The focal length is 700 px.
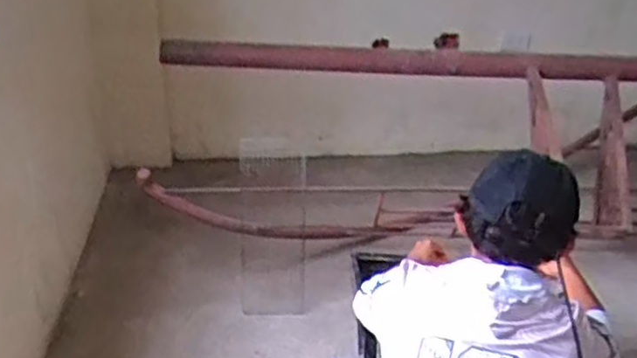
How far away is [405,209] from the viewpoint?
8.200 feet

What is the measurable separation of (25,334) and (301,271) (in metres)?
1.093

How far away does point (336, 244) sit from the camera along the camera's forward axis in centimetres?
268.9

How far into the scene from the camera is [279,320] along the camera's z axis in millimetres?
2417

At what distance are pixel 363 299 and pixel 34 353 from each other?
42.95 inches

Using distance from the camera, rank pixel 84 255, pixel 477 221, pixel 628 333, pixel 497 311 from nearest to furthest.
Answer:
1. pixel 497 311
2. pixel 477 221
3. pixel 628 333
4. pixel 84 255

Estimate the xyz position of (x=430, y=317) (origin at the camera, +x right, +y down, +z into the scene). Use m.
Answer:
(0.193, 0.240, 1.220)

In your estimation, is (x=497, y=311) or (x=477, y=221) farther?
(x=477, y=221)

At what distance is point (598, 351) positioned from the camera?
1.314m

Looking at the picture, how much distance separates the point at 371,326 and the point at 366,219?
1230mm

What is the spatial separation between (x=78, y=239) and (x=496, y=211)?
189.0cm

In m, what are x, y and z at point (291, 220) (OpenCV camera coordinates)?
(-0.100, 0.152, 2.545)

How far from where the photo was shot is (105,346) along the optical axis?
2188 millimetres

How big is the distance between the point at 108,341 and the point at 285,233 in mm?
754

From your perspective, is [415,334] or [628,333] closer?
[415,334]

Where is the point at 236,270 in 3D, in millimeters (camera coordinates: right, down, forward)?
(-317, 352, 2659)

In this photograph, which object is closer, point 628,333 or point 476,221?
point 476,221

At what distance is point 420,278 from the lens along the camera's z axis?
1305 mm

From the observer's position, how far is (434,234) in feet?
8.713

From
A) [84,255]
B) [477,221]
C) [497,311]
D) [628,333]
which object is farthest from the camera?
[84,255]

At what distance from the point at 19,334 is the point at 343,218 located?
118.0 centimetres

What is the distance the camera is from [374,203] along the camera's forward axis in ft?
7.984

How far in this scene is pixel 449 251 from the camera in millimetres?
2651
